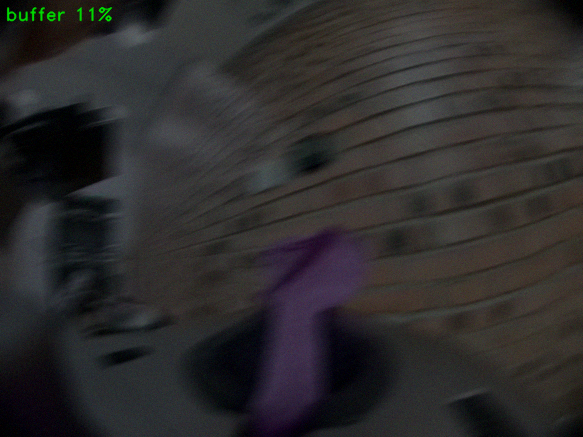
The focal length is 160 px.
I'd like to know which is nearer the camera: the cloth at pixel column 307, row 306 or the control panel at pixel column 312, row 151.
cloth

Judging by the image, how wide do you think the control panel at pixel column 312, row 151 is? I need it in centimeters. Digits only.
8.5

